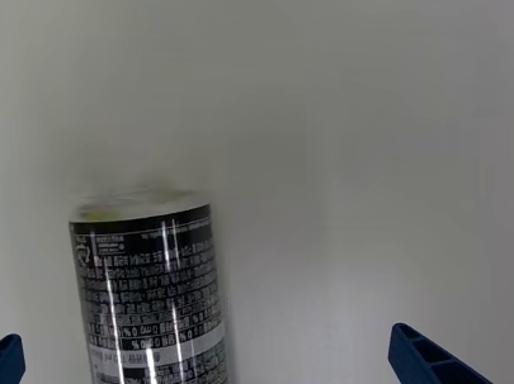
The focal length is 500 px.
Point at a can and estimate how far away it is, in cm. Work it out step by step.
Pixel: (156, 345)
Edges: (87, 354), (224, 336)
Size in pixels = sqrt((224 - 87)^2 + (354 - 336)^2) = 138 px
Real size: about 5.0 cm
Depth = focal length * real size / size in pixels = 500 * 5.0 / 138 = 18.1 cm
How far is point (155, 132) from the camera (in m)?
0.211
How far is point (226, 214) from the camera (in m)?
0.210
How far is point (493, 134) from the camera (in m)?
0.189
